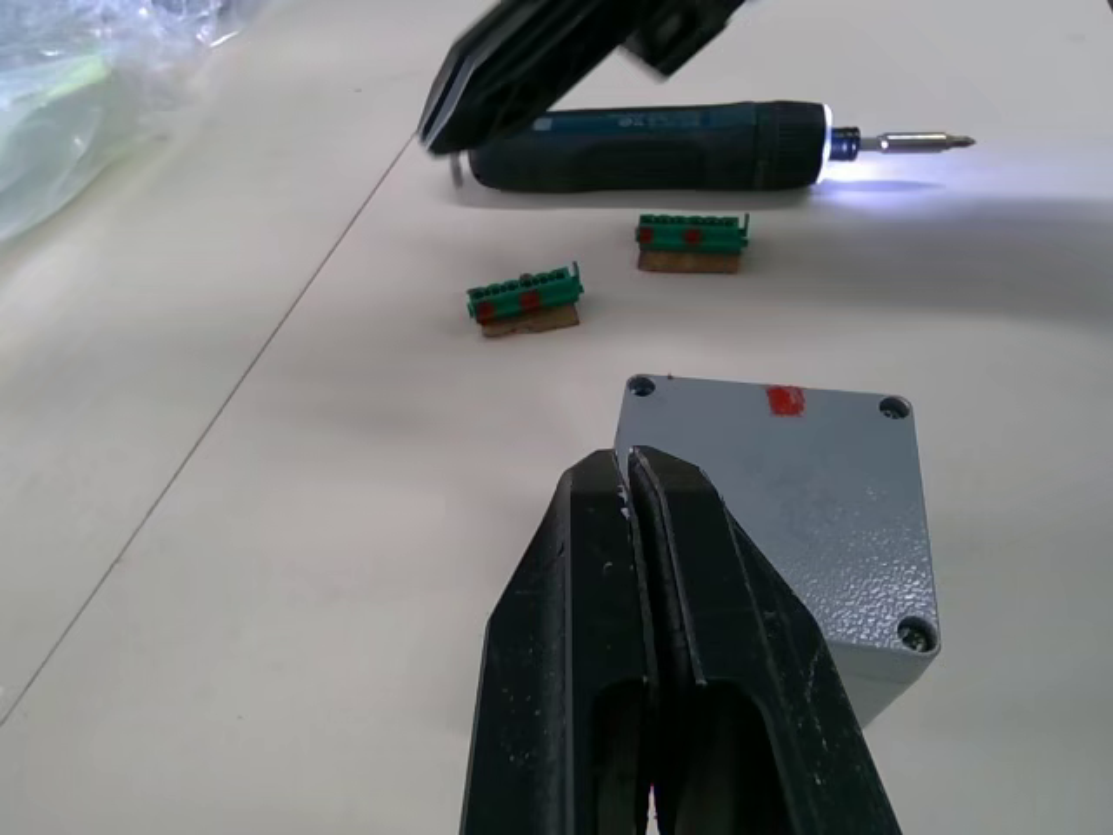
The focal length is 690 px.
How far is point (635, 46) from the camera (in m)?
0.202
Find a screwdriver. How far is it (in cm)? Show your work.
Location: (748, 146)
Opposite edges: (718, 105), (722, 191)
Size in the image = sqrt((722 - 718)^2 + (191 - 105)^2) = 86 px
Physical size: about 3.9 cm
Distance from the camera = focal length * physical size / size in the image = 690 * 3.9 / 86 = 31.3 cm
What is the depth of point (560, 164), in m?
0.335
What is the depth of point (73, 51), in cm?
41.9
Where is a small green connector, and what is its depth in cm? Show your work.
Location: (527, 294)
Opposite edges: (469, 306), (579, 281)
Size in the image = sqrt((579 - 469)^2 + (306 - 281)^2) = 113 px
Physical size: about 4.8 cm
Distance from the camera = focal length * physical size / size in the image = 690 * 4.8 / 113 = 29.3 cm
